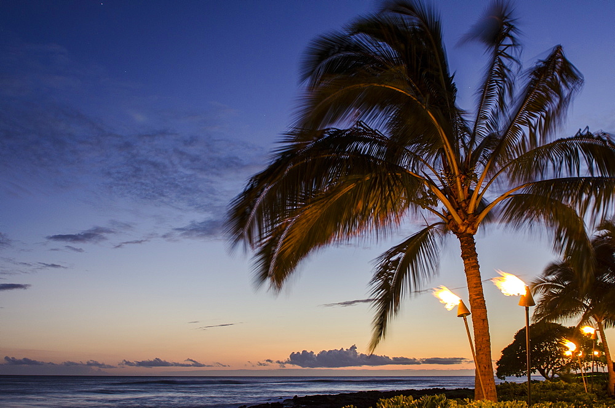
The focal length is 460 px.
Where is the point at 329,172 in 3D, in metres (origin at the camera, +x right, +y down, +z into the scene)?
(0.32, -0.45, 6.66)

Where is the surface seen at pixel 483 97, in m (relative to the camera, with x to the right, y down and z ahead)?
(2.94, -1.78, 7.76)

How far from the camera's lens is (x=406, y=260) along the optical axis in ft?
26.7

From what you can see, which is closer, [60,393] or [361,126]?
[361,126]

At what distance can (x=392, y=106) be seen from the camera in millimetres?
6988

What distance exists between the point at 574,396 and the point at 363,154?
37.3 ft

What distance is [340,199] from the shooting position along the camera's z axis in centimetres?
648

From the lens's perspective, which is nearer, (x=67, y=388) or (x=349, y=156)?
(x=349, y=156)

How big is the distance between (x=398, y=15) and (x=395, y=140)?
2.01m

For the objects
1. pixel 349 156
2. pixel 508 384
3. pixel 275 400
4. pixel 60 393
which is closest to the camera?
pixel 349 156

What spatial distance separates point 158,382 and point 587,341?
54176mm

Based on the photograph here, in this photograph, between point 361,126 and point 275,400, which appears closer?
point 361,126

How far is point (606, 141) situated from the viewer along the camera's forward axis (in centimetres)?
659

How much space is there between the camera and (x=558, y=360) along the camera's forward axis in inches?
1112

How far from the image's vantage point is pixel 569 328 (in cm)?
2930

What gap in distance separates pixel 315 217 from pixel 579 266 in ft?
15.3

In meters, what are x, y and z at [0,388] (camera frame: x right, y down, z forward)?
(-31.10, 18.62, 47.00)

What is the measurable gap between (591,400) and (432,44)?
10482 mm

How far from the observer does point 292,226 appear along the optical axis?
6.77 m

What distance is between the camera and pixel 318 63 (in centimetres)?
710

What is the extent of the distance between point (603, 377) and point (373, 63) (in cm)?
3078

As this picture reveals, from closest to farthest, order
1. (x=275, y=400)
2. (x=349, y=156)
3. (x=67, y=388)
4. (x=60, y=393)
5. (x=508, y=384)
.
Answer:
(x=349, y=156) → (x=508, y=384) → (x=275, y=400) → (x=60, y=393) → (x=67, y=388)

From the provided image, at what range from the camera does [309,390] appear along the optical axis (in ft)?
148
